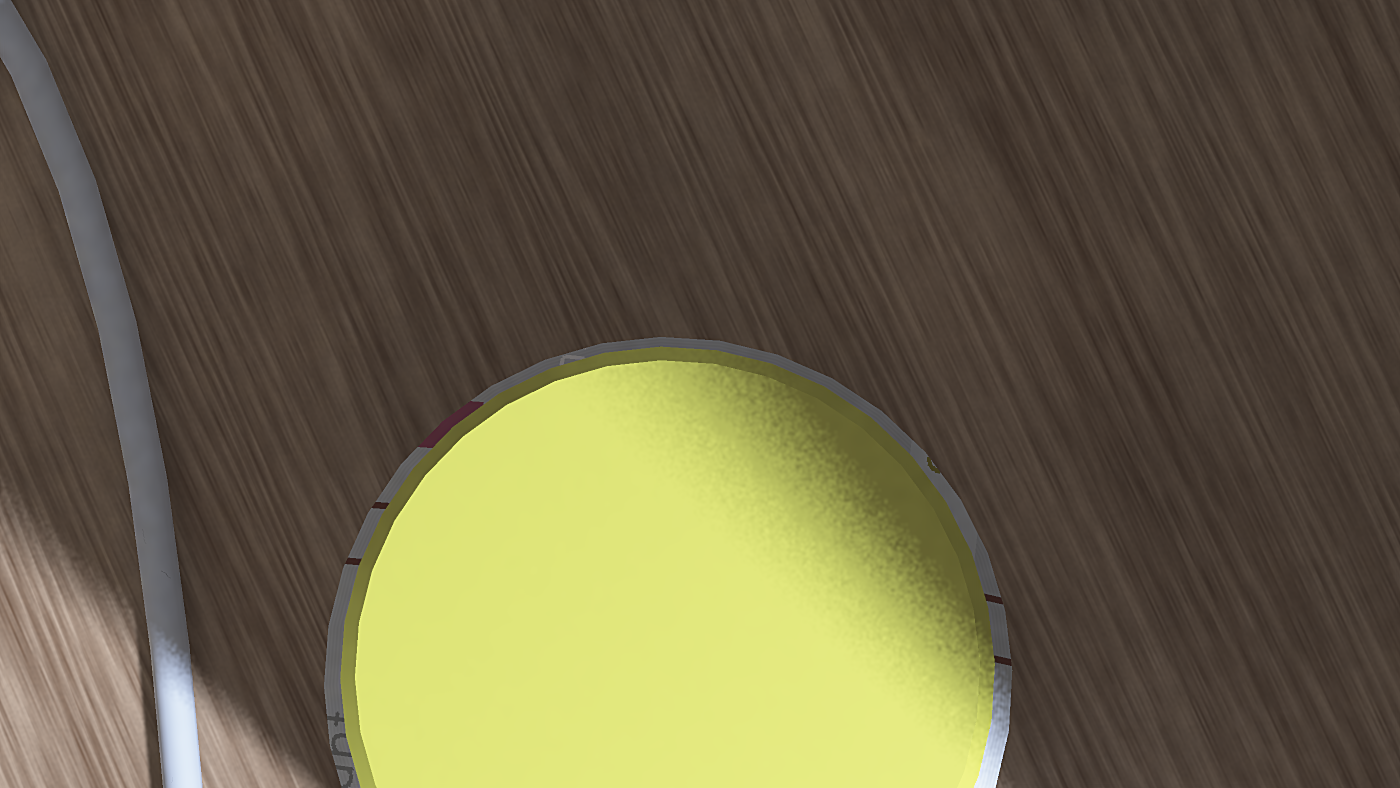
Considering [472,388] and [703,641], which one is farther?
[472,388]

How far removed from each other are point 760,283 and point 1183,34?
7.7cm

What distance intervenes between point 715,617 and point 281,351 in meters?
0.145

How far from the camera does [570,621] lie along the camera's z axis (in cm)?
52.9

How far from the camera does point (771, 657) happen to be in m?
0.529

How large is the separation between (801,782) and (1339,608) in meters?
0.150

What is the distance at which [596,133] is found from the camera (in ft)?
2.155

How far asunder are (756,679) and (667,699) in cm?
1.1

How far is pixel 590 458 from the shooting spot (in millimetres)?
531

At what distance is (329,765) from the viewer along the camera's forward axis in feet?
2.117

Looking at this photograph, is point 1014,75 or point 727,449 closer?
point 727,449

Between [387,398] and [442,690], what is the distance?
0.427ft

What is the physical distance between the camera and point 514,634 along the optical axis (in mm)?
529

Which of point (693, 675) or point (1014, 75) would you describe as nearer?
point (693, 675)

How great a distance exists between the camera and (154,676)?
64.2 cm

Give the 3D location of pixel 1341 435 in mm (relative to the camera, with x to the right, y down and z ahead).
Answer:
(99, 6, 652)

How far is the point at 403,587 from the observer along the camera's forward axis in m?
0.529

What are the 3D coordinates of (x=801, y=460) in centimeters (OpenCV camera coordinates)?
(1.3, 0.8, 53.1)

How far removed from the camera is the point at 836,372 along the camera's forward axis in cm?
65.3

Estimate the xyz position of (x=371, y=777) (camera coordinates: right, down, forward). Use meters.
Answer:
(-0.041, 0.048, 0.527)

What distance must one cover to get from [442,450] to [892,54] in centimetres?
15.3
